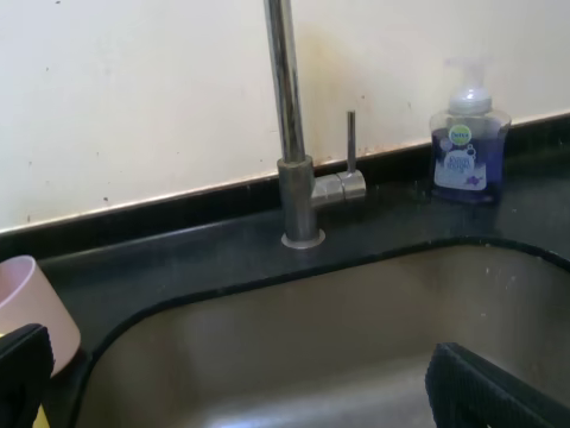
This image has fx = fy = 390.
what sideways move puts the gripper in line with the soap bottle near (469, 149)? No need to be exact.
25cm to the right.
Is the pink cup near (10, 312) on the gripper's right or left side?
Left.
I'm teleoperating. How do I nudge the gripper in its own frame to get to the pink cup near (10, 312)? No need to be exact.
17cm to the left, 12cm down, 14cm forward.
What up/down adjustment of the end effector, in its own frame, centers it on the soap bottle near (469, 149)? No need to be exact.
6cm down.
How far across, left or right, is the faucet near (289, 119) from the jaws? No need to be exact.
4cm to the right.
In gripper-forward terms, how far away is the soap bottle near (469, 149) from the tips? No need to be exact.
35cm.
